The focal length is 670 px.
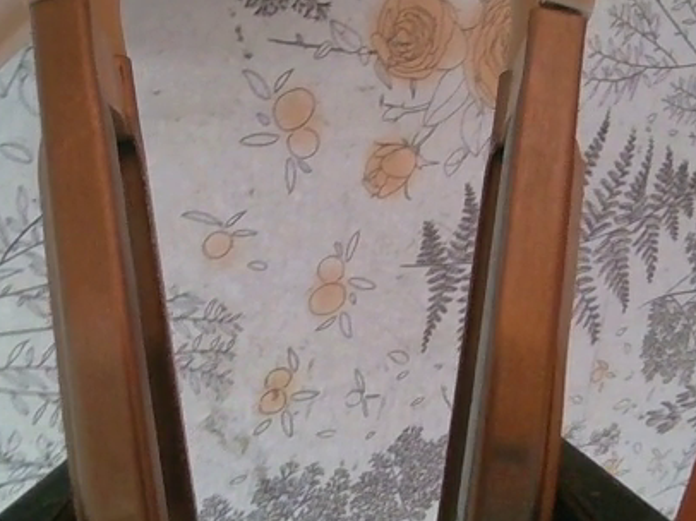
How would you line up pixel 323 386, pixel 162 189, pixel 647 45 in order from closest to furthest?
1. pixel 162 189
2. pixel 323 386
3. pixel 647 45

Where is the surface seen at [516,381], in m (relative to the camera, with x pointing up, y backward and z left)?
(-0.012, -0.069, -0.017)

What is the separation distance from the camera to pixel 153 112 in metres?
0.16

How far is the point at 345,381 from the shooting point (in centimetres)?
22.5

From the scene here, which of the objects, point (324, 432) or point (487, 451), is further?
point (324, 432)

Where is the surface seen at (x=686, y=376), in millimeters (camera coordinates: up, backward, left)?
(-57, -346, -169)

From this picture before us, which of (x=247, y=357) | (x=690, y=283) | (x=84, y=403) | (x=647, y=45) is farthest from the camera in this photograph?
(x=690, y=283)

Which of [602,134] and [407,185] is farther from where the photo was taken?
[602,134]

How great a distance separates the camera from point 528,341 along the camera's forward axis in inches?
2.73

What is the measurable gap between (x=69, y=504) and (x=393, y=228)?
15.4cm

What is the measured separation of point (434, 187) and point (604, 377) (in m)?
0.15

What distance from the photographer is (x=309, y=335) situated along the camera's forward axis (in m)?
0.21

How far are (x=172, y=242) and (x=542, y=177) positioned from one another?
12.3 cm

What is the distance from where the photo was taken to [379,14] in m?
0.18

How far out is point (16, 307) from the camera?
158mm

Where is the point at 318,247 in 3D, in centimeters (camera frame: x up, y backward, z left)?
(0.4, -19.9, 0.9)

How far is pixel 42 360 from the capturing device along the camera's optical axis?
16.6cm

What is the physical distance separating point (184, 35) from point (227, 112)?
2.2cm

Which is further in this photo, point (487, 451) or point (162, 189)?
point (162, 189)

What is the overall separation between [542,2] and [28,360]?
0.482 feet

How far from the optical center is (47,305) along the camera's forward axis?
16.2 cm

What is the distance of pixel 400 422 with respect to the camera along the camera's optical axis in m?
0.25

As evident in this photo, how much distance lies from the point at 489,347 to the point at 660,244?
25.4cm
